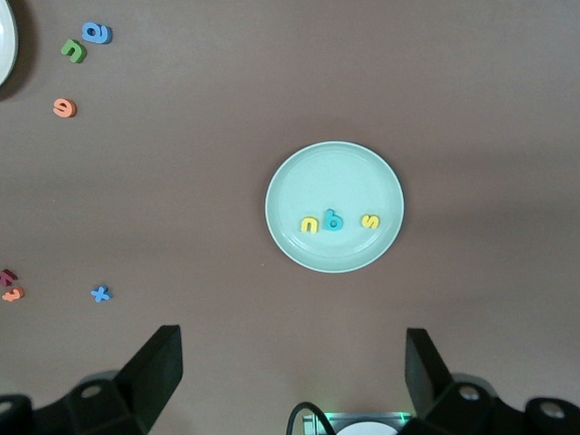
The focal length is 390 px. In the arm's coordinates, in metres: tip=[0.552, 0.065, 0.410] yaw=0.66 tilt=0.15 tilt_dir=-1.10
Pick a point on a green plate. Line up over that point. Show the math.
Green plate: pixel (331, 168)
Spot straight below the gripper: (320, 163)
Gap right in the picture: about 0.015 m
Gap up in the picture: about -0.009 m
Picture right, in the arm's axes = (cos(yaw), sin(yaw)) = (cos(0.66), sin(0.66)) = (0.790, 0.613)
Picture up, in the arm's axes = (-sin(yaw), cos(yaw)) = (-0.613, 0.790)
Move = gap right * picture right + gap up * picture up = 0.015 * (0.790, 0.613) + (-0.009) * (-0.613, 0.790) = (0.017, 0.002) m
New position = tip + move = (0.552, 0.065) + (0.017, 0.002) = (0.569, 0.067) m
Length of the move = sqrt(0.017^2 + 0.002^2) = 0.017 m
Lined up before moving (within 0.02 m)? 0.017 < 0.02, so yes
